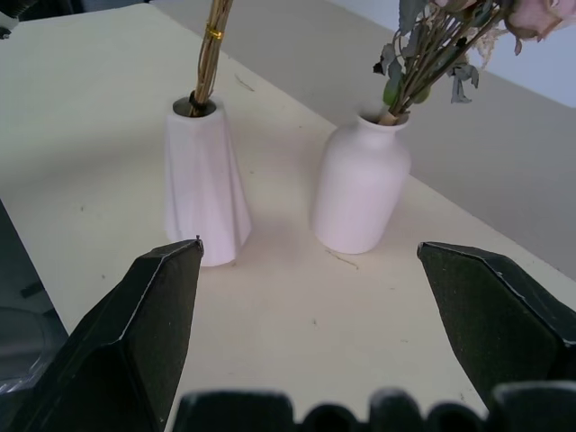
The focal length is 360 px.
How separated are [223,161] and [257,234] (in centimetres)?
11.2

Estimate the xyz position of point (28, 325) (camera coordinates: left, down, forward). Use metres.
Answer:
(0.322, 0.139, 0.442)

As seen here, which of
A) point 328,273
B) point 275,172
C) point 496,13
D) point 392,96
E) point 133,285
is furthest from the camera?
point 275,172

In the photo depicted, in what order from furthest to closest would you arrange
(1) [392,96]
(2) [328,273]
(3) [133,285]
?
(2) [328,273] → (1) [392,96] → (3) [133,285]

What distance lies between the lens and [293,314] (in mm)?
299

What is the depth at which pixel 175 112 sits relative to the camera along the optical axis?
0.806 feet

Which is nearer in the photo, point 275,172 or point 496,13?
point 496,13

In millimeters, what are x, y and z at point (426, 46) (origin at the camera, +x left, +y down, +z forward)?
(-91, -109, 228)

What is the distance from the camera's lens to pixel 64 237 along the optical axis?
1.077 ft

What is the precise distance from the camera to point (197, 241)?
10.2cm

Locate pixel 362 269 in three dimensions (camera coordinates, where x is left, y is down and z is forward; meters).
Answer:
(-0.073, 0.051, 0.338)

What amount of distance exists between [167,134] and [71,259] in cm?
16.2

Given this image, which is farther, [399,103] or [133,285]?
[399,103]

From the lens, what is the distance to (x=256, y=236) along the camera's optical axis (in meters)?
0.35

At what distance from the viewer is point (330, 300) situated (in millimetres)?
312

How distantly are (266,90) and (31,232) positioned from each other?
1.214 ft

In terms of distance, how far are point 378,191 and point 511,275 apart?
0.22 metres

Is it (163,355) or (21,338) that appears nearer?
(163,355)

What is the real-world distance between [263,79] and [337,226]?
34.7 centimetres

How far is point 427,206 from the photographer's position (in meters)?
0.40

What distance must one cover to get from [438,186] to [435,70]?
21.3 centimetres

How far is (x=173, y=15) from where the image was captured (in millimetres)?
724

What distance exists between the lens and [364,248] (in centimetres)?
34.4
